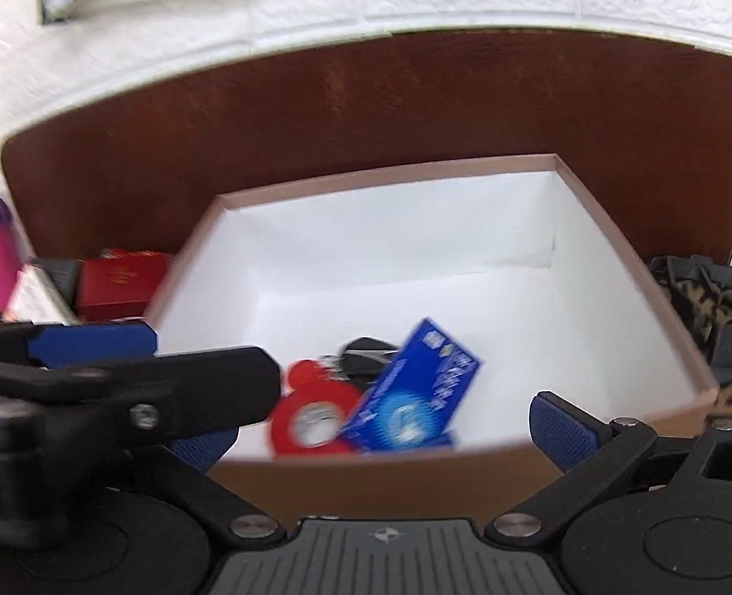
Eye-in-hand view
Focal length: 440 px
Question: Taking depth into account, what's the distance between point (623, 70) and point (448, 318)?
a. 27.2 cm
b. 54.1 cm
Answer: a

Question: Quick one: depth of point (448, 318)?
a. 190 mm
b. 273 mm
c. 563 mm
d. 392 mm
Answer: d

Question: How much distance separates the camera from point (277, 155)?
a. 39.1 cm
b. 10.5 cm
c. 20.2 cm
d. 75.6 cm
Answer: a

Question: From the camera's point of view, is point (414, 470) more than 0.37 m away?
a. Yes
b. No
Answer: b

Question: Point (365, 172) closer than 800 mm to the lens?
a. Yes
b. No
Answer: a

